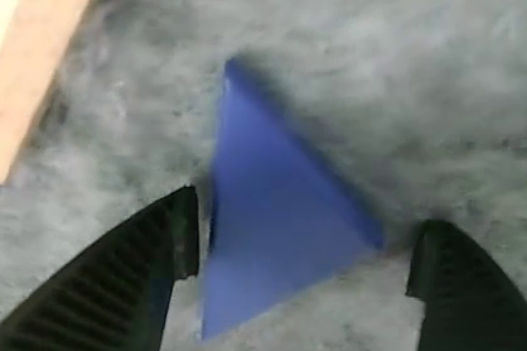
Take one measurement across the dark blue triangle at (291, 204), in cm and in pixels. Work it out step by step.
Physical size ≈ 3.4 cm
Edges: (212, 197), (372, 212)
Size in the image = √((372 - 212)² + (212 - 197)²) = 161 px
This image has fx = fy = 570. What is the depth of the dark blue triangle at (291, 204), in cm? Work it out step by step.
Distance = focal length · physical size / size in the image = 570 · 3.4 / 161 = 12.0 cm
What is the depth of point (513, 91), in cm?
10.1
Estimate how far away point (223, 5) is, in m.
0.101
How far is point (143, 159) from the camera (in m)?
0.122
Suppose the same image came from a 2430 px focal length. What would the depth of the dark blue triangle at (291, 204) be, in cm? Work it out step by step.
Distance = focal length · physical size / size in the image = 2430 · 3.4 / 161 = 51.3 cm
